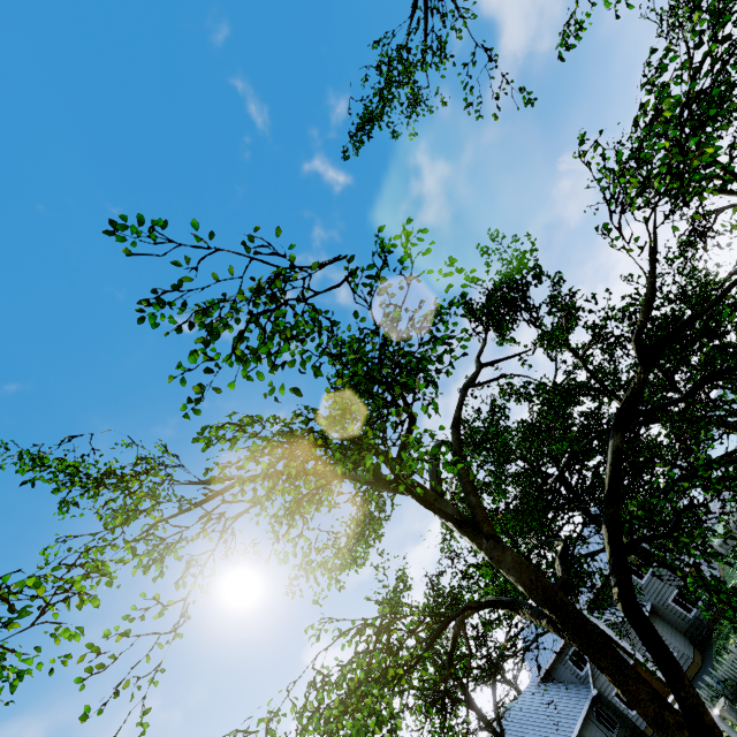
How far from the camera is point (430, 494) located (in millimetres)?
7156

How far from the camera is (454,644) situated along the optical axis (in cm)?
851

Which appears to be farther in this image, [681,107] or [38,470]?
[38,470]

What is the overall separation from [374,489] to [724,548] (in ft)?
136

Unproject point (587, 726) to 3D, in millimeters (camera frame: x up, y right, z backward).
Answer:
(-24682, 15143, -25438)

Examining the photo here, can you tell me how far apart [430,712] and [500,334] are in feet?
31.5

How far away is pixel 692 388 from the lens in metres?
4.48

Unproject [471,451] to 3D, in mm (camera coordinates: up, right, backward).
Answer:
(-3372, 4163, -14883)

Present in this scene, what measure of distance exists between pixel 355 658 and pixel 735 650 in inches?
906

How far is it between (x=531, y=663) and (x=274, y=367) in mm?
41700

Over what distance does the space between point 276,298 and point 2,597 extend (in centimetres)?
676

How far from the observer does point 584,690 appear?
2814 cm

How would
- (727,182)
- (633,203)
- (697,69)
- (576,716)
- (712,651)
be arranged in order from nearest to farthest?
1. (697,69)
2. (633,203)
3. (727,182)
4. (712,651)
5. (576,716)

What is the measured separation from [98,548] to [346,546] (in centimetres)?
635

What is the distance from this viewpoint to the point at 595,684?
85.9 ft

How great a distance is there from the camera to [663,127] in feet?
13.8

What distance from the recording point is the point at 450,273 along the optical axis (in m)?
6.07

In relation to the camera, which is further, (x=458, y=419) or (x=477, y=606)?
(x=458, y=419)

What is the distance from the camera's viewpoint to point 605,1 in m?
13.6

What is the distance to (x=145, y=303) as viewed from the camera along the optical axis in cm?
407

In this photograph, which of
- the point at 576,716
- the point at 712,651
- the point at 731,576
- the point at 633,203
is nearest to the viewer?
the point at 633,203

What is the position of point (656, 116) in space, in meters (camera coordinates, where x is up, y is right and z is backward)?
(2.98, 3.41, -4.36)

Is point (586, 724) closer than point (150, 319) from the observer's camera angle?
No
